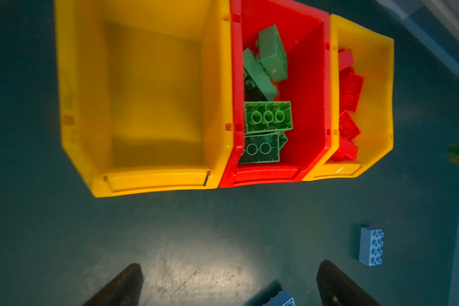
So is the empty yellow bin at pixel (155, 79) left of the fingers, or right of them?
Left, as far as I can tell.
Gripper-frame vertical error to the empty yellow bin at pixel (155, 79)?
It's 3.0 in up in the gripper's frame.
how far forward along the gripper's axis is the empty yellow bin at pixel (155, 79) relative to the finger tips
6.4 in from the fingertips.
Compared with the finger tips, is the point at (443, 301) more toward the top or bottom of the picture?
The point at (443, 301) is nearer the bottom of the picture than the finger tips.
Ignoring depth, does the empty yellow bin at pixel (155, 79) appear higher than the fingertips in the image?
Yes.
